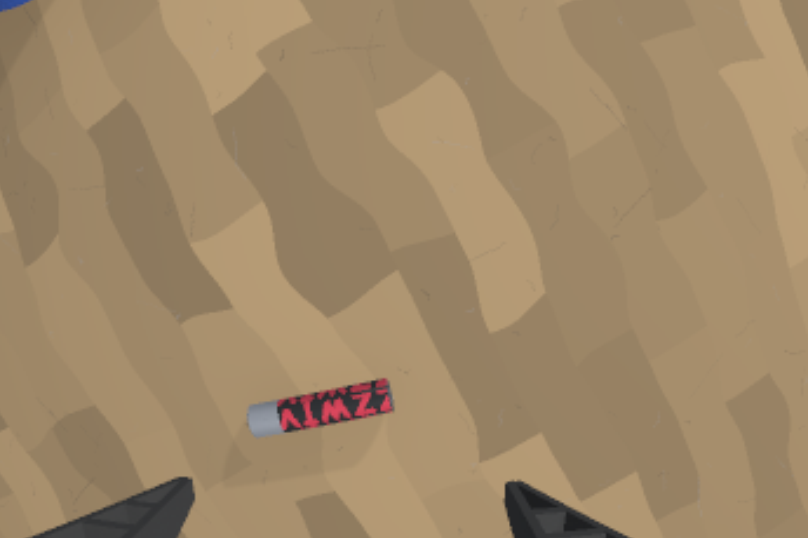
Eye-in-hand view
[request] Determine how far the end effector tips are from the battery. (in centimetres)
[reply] Distance is 3.7 cm.
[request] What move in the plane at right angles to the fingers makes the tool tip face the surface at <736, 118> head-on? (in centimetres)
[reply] Shift 12.7 cm right and 10.1 cm up.
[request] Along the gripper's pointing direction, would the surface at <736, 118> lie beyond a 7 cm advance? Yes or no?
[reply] no
